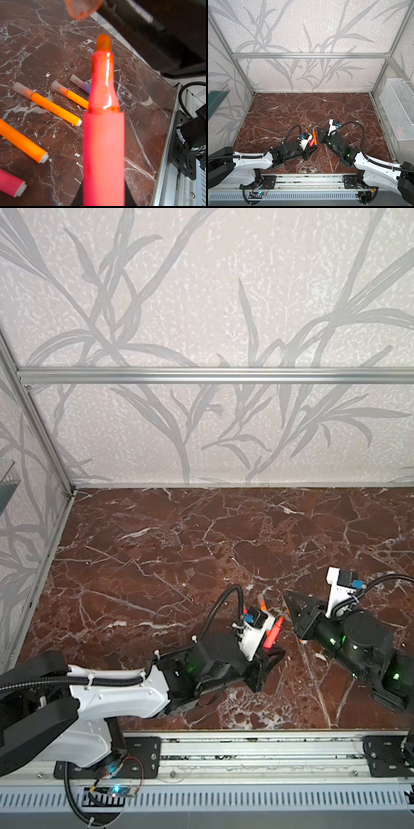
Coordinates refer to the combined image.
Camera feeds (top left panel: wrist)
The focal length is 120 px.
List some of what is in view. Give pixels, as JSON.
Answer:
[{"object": "short translucent pinkish cap", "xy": [82, 8]}, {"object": "slim red-pink marker pen", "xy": [103, 142]}]

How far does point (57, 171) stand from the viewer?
173 millimetres

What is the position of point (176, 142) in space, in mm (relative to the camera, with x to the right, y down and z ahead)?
(191, 95, 296)

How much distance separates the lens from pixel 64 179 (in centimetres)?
17.0

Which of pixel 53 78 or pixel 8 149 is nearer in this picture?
pixel 8 149

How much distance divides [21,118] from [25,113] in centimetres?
1.1

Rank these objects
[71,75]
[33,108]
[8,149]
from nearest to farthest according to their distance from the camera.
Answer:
[8,149] → [33,108] → [71,75]

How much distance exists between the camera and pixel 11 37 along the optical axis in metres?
0.28

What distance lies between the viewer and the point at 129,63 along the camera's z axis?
0.45 m

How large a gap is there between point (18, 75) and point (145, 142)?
301 mm

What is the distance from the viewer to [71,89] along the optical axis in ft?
0.87

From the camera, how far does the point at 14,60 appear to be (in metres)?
0.25

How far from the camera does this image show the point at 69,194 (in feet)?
0.54

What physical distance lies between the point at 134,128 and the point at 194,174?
16.2 centimetres

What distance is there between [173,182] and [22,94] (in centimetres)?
34.0

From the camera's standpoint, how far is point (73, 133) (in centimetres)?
21.3

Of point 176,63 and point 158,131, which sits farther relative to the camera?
point 158,131

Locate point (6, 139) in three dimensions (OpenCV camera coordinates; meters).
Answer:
(-0.134, 0.047, 0.164)
